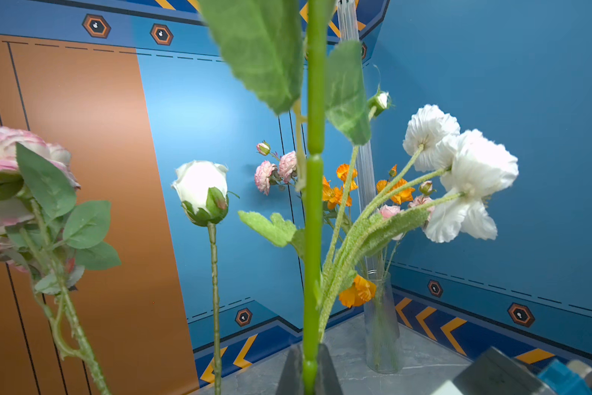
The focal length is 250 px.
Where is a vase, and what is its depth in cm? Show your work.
Location: (384, 352)
Endpoints: (364, 322), (397, 321)
Size in pixels = √((397 − 364)² + (322 − 321)²) = 33 px
Physical size ≈ 7.4 cm
Depth = focal length × physical size / size in pixels = 250 × 7.4 / 33 = 56.1 cm
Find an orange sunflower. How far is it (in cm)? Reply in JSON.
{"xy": [361, 291], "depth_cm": 34.2}
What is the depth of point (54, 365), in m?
0.51
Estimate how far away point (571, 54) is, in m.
0.40
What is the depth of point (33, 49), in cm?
48.6
